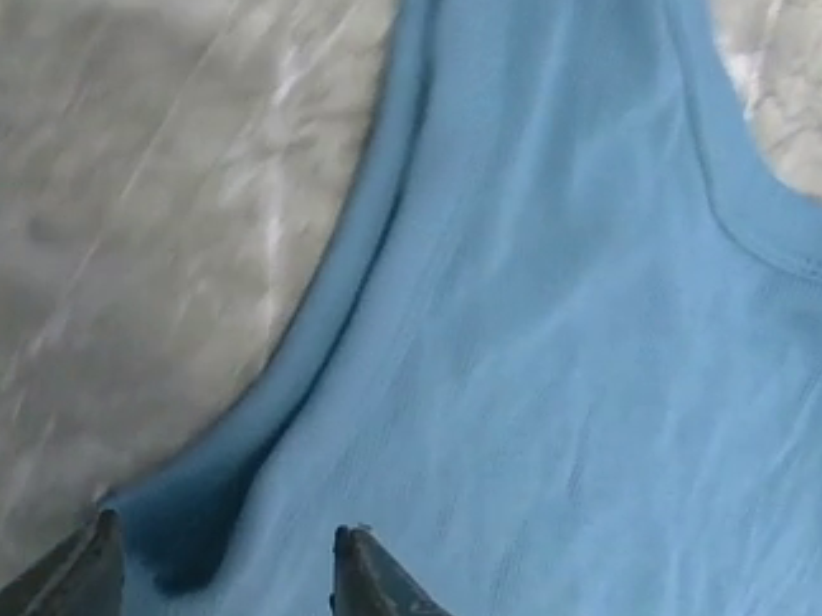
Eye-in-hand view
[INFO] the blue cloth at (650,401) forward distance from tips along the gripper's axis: 9.4 centimeters
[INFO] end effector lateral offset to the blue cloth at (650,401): 10.7 centimeters to the right
